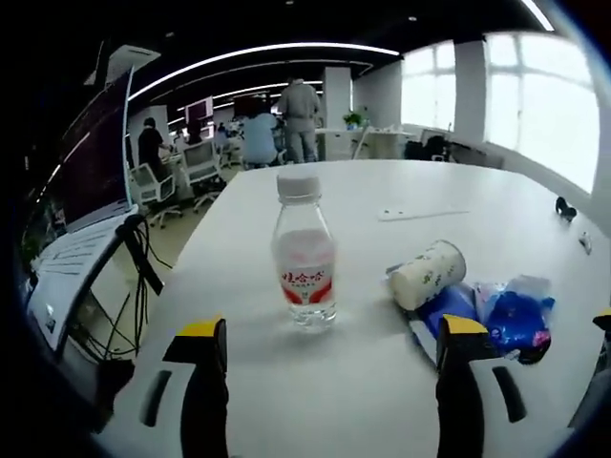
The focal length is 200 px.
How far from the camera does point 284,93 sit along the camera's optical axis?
79.02 inches

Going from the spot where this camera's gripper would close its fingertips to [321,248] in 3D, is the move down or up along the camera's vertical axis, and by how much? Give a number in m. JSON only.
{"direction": "up", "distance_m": 0.040}

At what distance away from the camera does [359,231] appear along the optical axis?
400mm

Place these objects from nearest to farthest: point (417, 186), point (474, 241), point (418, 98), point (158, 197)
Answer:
1. point (474, 241)
2. point (417, 186)
3. point (158, 197)
4. point (418, 98)

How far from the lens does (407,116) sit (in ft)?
11.510

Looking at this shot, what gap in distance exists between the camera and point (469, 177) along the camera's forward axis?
77.1cm

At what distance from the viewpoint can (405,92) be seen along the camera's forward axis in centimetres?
328.4

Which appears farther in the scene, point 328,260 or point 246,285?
point 246,285

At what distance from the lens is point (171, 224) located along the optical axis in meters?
2.145

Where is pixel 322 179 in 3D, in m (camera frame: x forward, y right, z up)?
(0.693, -0.009, 0.195)

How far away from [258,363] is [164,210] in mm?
3159

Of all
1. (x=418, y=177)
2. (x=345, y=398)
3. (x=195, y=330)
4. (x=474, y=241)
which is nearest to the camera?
(x=195, y=330)

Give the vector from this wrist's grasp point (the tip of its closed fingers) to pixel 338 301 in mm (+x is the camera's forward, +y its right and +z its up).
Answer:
(133, 21, -37)

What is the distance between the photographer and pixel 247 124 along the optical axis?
6.326ft

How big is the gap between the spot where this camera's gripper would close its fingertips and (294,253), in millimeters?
50

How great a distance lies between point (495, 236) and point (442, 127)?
11.000 ft

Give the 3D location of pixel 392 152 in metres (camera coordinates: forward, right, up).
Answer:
(2.988, 1.115, 1.364)

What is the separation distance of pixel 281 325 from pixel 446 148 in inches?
110.75

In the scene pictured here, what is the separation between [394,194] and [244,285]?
1.552 feet

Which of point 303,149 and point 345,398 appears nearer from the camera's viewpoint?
point 345,398

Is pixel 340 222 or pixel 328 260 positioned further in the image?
pixel 340 222

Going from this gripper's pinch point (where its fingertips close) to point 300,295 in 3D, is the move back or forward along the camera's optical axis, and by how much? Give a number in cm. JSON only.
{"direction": "forward", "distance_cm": 4.8}

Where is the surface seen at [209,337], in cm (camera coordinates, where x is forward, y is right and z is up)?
(7.7, -5.6, -4.9)

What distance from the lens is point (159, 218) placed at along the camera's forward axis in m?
2.286

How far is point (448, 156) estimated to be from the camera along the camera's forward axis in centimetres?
234.2

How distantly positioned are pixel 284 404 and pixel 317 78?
6.377m

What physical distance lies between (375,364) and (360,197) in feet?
1.434
